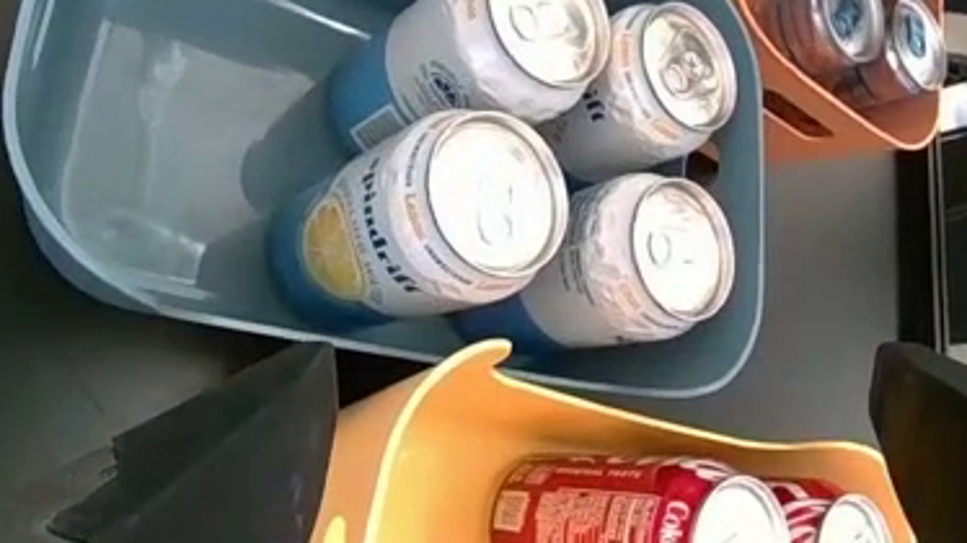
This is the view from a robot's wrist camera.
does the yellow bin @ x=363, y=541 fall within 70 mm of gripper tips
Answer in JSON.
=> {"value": false}
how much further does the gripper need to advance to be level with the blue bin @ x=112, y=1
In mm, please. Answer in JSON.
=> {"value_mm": 235}
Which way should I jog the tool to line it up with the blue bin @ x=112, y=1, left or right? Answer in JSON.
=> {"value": "left"}
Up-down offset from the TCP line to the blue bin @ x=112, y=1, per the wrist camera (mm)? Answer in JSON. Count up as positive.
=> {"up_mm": 28}
